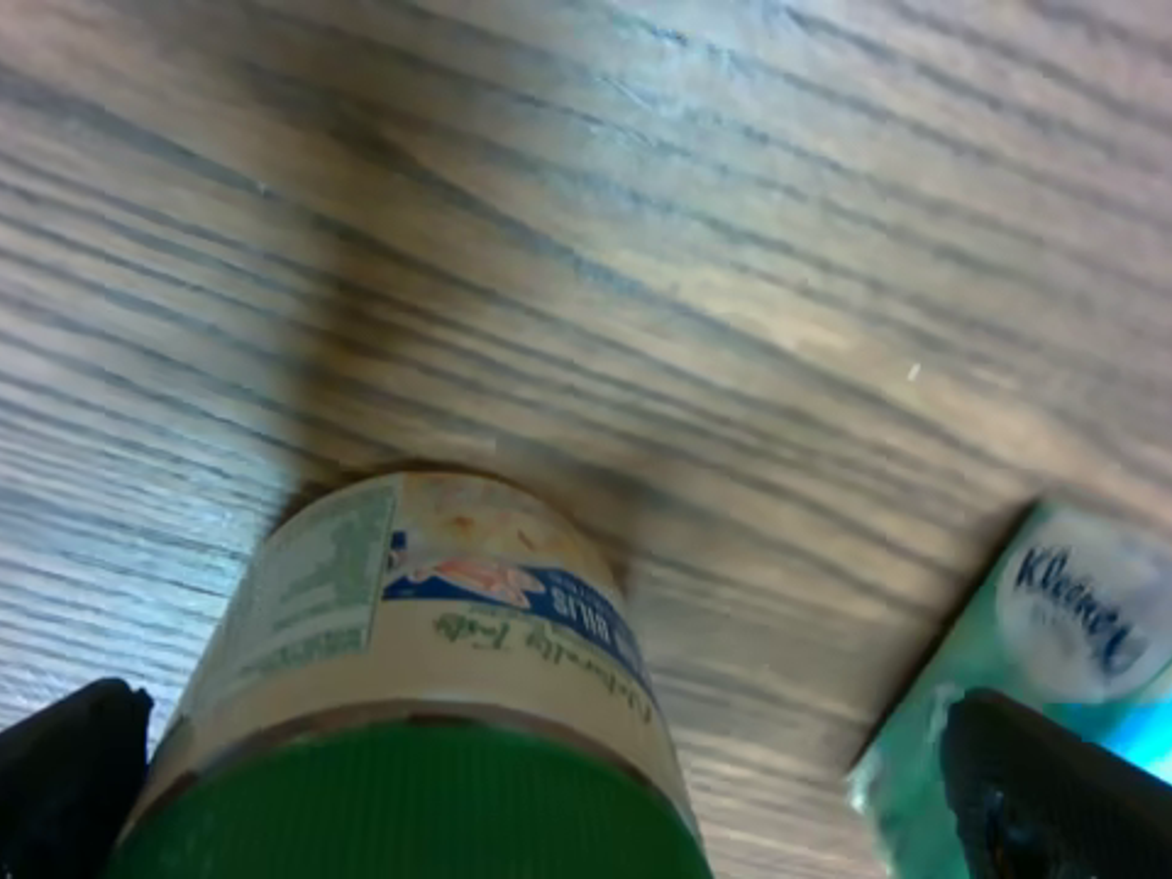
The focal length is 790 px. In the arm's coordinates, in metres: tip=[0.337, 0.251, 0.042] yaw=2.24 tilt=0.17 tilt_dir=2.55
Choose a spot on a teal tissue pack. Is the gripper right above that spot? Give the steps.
Teal tissue pack: at (1112, 660)
Spot straight below the gripper: (525, 540)
Offset right in the picture ≈ 0.086 m
Offset up in the picture ≈ -0.008 m
Picture right, in the arm's axes = (cos(yaw), sin(yaw)) = (cos(2.24), sin(2.24)) = (-0.620, 0.784)
Picture up, in the arm's axes = (-sin(yaw), cos(yaw)) = (-0.784, -0.620)
Move = offset right * picture right + offset up * picture up = 0.086 * (-0.620, 0.784) + (-0.008) * (-0.784, -0.620) = (-0.047, 0.072) m
Goal = tip + move = (0.337, 0.251) + (-0.047, 0.072) = (0.290, 0.323) m
Length of the move = sqrt((-0.047)^2 + 0.072^2) = 0.086 m
Lined up (within 0.02 m)? 0.086 >= 0.02, so no
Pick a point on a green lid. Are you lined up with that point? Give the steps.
Green lid: at (418, 806)
Spot straight below the gripper: (525, 540)
Offset right in the picture ≈ -0.016 m
Offset up in the picture ≈ 0.012 m, ignoring height (the point only appears below the landing spot because of the viewpoint)
Picture right, in the arm's axes = (cos(yaw), sin(yaw)) = (cos(2.24), sin(2.24)) = (-0.620, 0.784)
Picture up, in the arm's axes = (-sin(yaw), cos(yaw)) = (-0.784, -0.620)
Move = offset right * picture right + offset up * picture up = -0.016 * (-0.620, 0.784) + 0.012 * (-0.784, -0.620) = (0.001, -0.020) m
Goal = tip + move = (0.337, 0.251) + (0.001, -0.020) = (0.338, 0.231) m
Length of the move = sqrt(0.001^2 + (-0.020)^2) = 0.02002 m
Lined up (within 0.02 m)? 0.02002 >= 0.02, so no
